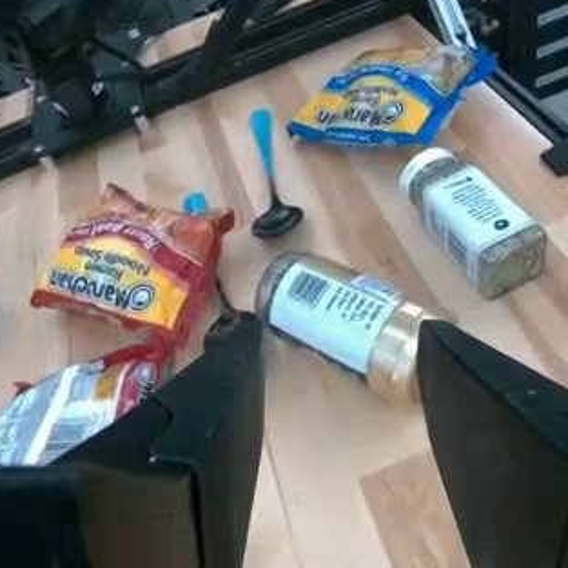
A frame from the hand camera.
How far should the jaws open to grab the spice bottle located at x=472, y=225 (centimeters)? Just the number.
5.4
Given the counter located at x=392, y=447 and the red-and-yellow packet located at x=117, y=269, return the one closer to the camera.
counter
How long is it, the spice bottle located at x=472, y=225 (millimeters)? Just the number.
113
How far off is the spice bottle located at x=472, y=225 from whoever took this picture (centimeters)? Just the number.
36.5
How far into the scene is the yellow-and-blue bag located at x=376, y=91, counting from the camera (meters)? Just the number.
0.478
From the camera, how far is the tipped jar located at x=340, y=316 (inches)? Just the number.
12.9
